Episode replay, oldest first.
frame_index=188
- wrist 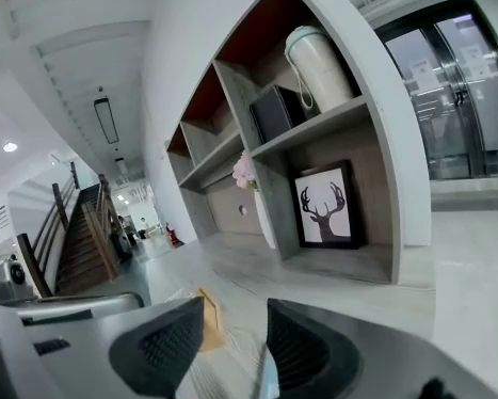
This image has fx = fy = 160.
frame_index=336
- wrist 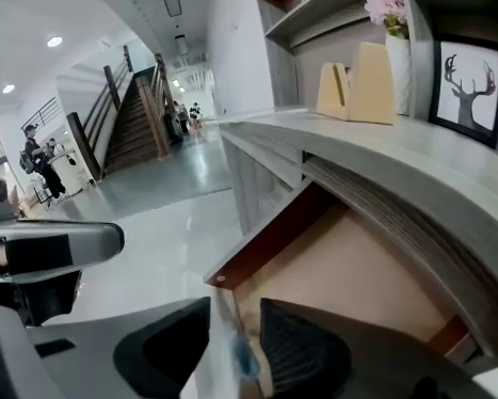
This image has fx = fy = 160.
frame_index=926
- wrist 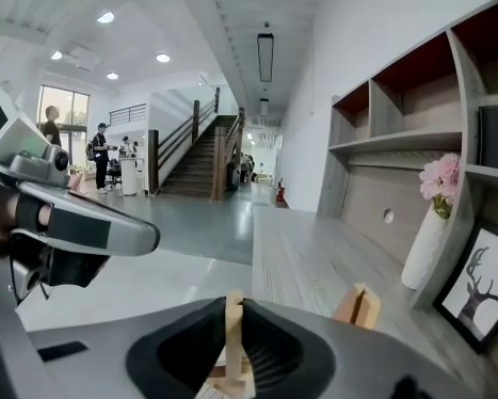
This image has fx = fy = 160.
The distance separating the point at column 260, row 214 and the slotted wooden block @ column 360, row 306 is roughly 0.60 m.
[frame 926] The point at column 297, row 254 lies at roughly 0.39 m from the camera.
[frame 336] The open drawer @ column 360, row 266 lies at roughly 0.13 m from the camera.
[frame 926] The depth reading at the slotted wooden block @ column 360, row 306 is 0.10 m.
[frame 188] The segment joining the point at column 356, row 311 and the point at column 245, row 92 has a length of 0.51 m.
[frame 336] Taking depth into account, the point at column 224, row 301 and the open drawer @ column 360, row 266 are 0.18 m apart.
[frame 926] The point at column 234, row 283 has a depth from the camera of 1.06 m.
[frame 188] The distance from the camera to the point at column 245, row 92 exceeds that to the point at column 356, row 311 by 0.21 m.
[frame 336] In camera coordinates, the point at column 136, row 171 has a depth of 2.03 m.
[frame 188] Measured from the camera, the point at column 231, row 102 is 0.35 m away.
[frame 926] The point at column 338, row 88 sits 0.99 m from the camera.
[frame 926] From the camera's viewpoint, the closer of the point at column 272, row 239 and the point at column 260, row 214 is the point at column 272, row 239.
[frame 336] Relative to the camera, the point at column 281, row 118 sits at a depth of 0.14 m.
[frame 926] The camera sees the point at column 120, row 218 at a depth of 0.09 m.
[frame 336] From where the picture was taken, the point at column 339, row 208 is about 0.18 m away.
